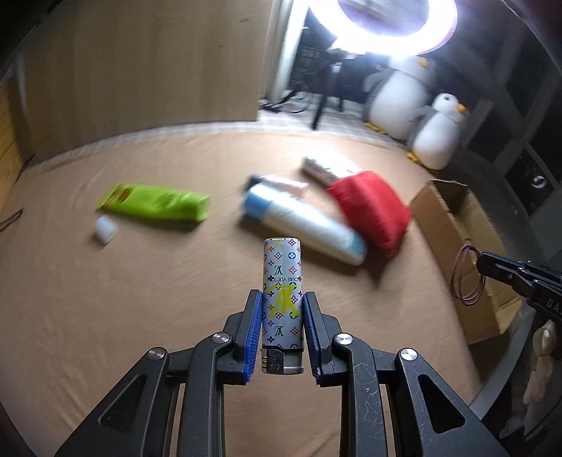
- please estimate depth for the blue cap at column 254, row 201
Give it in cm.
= 22.5
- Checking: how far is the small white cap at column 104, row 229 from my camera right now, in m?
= 0.184
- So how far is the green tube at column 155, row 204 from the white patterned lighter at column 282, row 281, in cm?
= 18.2
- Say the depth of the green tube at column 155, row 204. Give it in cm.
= 21.1
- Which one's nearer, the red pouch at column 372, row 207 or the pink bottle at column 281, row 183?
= red pouch
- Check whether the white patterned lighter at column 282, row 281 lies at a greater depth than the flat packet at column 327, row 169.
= Nope
